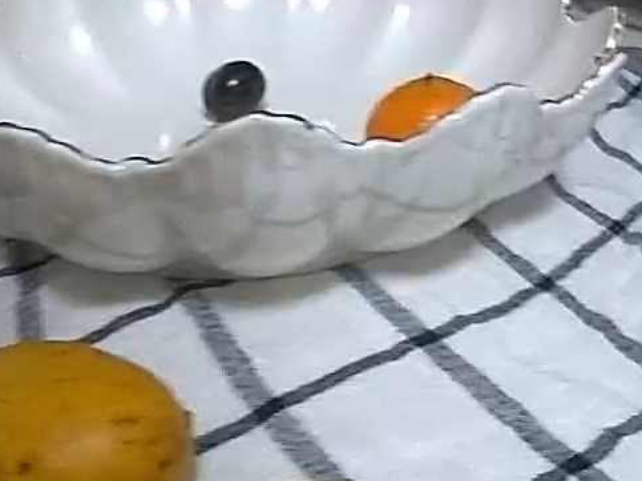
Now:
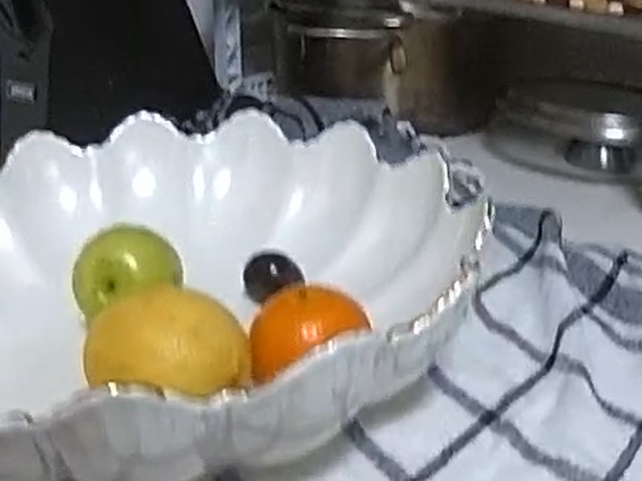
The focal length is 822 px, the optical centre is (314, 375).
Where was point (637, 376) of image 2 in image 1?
out of view
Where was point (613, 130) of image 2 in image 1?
out of view
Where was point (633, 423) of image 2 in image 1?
out of view
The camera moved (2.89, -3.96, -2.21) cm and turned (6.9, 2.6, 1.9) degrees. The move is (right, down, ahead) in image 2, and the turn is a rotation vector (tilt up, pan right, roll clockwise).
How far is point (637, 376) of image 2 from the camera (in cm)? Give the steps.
Same point in image 1: out of view, so can't triangulate
Depth ≈ 33.5 cm
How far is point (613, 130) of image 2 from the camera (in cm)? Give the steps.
Same point in image 1: out of view, so can't triangulate
Depth ≈ 50.9 cm
